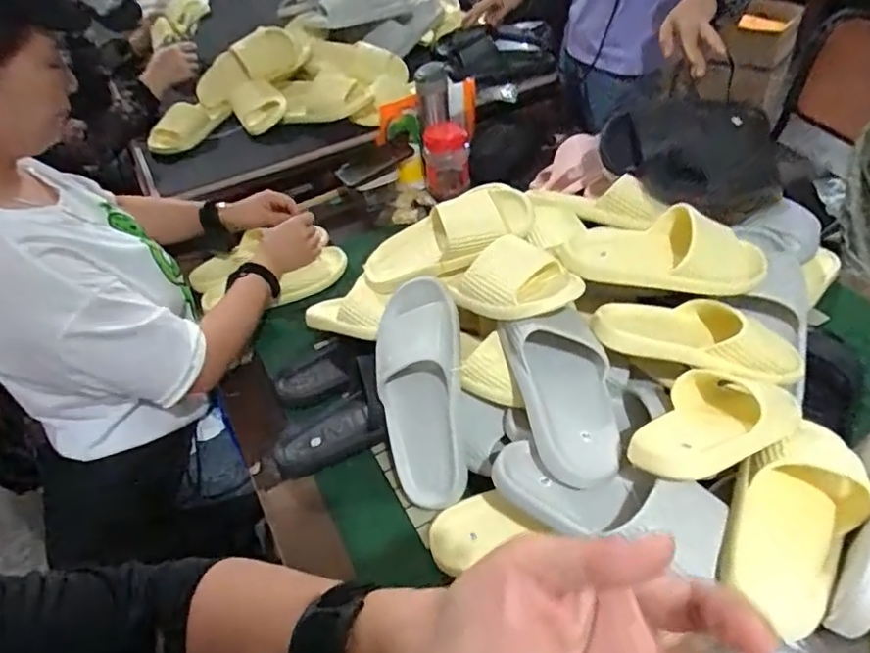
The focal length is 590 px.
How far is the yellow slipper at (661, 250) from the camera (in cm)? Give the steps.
Opposite edges: (555, 250), (766, 274)
True size across the view ~ 26.6 cm
Size in pixels = sqrt((766 - 555)**2 + (274 - 250)**2) = 212 px
Distance from the camera = focal length * true size / size in pixels = 590 * 26.6 / 212 = 74.0 cm
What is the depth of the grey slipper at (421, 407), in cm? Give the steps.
Opposite edges: (412, 279), (427, 509)
True size across the view ~ 28.3 cm
Size in pixels = sqrt((427 - 412)**2 + (509 - 279)**2) = 230 px
Distance from the camera = focal length * true size / size in pixels = 590 * 28.3 / 230 = 72.6 cm
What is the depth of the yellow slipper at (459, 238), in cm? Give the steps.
Opposite edges: (367, 284), (528, 198)
True size across the view ~ 25.1 cm
Size in pixels = sqrt((528 - 367)**2 + (284 - 198)**2) = 183 px
Distance from the camera = focal length * true size / size in pixels = 590 * 25.1 / 183 = 80.9 cm
